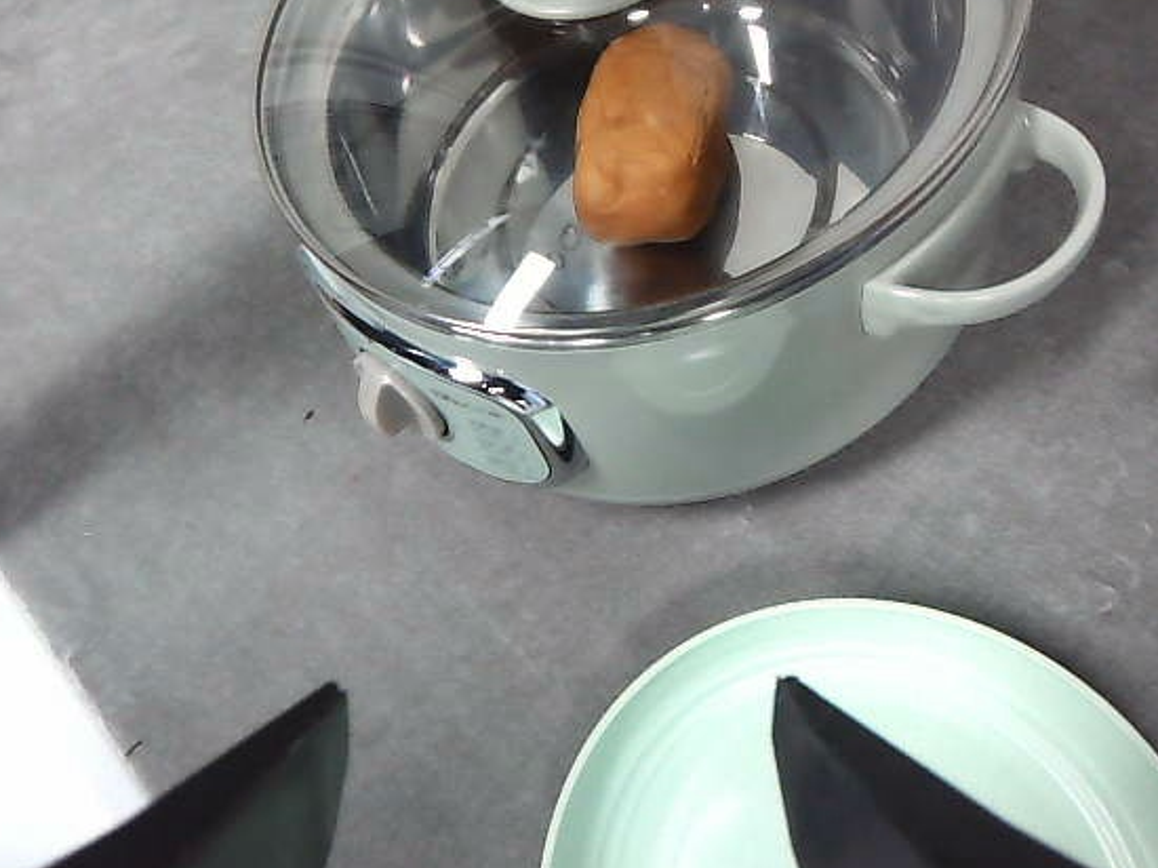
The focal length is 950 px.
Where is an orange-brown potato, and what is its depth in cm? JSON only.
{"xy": [653, 148], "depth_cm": 32.7}
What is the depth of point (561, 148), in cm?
42.1
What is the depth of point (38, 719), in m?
0.411
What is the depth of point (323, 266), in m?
0.299
